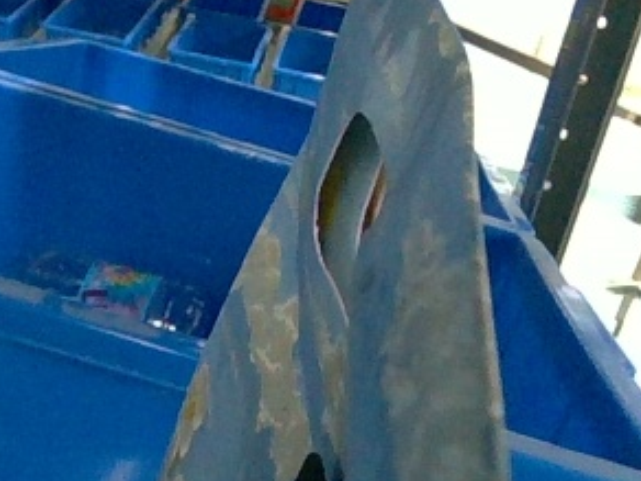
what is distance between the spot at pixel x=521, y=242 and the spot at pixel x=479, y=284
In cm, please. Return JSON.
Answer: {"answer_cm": 55}
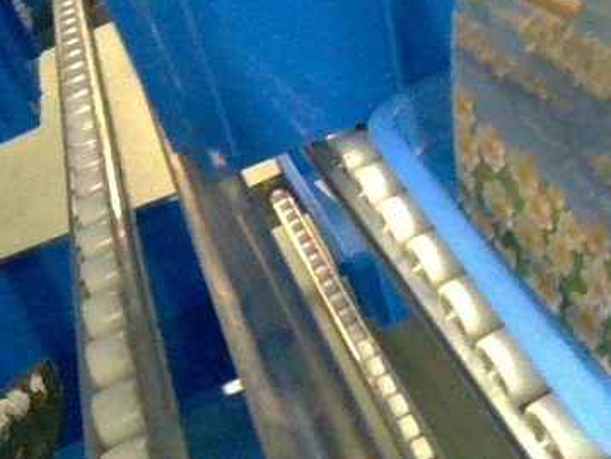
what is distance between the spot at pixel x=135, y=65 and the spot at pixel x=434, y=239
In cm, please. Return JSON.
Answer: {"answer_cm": 18}
